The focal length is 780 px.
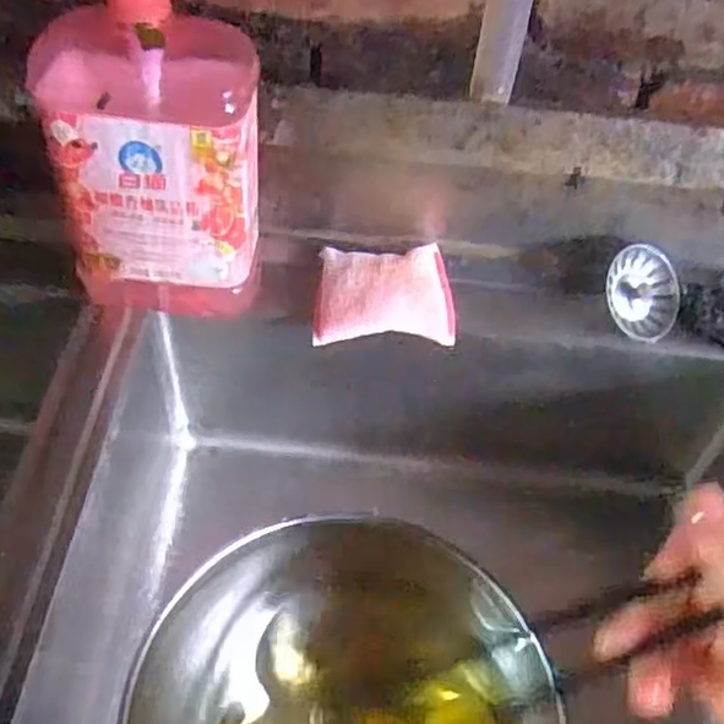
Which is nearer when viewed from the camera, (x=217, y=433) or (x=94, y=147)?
(x=94, y=147)

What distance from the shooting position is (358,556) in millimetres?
308

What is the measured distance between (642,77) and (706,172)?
8.5 centimetres

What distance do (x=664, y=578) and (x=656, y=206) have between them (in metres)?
0.416

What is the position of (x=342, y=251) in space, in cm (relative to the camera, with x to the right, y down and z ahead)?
(-1.6, -8.9, 63.4)

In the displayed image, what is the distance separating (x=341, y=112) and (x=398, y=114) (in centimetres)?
4.3

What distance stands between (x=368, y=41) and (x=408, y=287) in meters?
0.181

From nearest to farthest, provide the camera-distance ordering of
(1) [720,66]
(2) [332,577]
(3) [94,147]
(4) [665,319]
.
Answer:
(2) [332,577], (3) [94,147], (1) [720,66], (4) [665,319]

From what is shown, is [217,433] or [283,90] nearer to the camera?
[283,90]

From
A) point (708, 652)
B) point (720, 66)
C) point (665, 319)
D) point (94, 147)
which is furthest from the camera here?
point (665, 319)

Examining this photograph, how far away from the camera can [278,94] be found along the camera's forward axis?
1.891 feet

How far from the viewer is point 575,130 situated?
0.571 meters

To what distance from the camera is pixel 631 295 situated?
62.6 cm

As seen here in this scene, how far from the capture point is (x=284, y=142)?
597 mm

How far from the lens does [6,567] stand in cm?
48.5

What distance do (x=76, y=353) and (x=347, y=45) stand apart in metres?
0.297

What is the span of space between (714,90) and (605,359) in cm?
21.8

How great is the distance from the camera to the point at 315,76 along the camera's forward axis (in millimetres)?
571

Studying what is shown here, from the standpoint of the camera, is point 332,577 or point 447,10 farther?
point 447,10

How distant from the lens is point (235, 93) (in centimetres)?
47.7

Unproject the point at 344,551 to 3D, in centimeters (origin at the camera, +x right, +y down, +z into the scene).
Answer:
(-0.7, 7.4, 30.6)

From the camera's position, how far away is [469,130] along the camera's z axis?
1.884ft

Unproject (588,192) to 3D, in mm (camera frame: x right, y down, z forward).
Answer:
(174, -130, 598)
